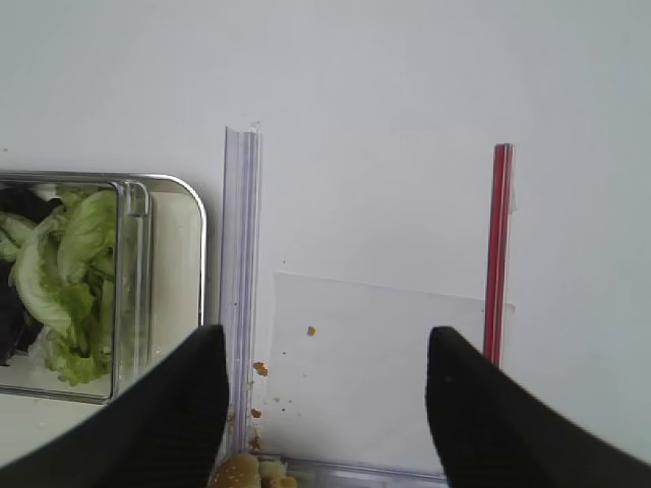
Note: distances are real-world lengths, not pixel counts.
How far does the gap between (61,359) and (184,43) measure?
8.83 inches

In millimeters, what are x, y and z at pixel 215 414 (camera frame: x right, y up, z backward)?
(-18, -29, -79)

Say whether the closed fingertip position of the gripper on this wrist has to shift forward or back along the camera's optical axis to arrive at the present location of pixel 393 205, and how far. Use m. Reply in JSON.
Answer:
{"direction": "forward", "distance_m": 0.207}

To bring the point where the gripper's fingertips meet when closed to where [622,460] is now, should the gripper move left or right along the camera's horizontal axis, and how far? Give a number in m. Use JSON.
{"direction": "right", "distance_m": 0.040}

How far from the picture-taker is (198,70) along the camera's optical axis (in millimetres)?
339

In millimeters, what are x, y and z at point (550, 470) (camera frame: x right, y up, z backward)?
(28, -31, -64)

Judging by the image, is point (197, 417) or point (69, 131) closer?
point (197, 417)

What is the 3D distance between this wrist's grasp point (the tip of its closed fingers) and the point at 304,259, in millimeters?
216

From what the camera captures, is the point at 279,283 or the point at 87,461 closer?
the point at 87,461

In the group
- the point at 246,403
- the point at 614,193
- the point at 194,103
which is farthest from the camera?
the point at 194,103

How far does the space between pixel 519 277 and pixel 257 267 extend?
171 millimetres

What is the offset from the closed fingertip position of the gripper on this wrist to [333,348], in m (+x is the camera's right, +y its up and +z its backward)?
(0.004, -0.048, -0.215)

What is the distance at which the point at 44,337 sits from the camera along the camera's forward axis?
0.338 m

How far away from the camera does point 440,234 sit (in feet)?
1.058

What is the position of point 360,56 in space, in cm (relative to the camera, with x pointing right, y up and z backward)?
(2.1, 11.3, -32.5)

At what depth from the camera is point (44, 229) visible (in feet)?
1.060

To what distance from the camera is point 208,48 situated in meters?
0.338

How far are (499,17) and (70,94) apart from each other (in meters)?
0.293

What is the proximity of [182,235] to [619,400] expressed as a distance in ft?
0.991

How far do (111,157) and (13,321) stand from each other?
12.9cm

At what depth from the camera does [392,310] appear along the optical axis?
1.077 feet

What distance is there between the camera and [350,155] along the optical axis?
1.077 feet

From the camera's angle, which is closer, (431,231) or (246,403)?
(246,403)

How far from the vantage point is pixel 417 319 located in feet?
1.071

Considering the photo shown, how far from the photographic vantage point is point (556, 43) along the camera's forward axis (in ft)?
1.016

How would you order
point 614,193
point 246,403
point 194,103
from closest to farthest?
point 246,403 → point 614,193 → point 194,103

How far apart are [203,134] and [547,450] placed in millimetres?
309
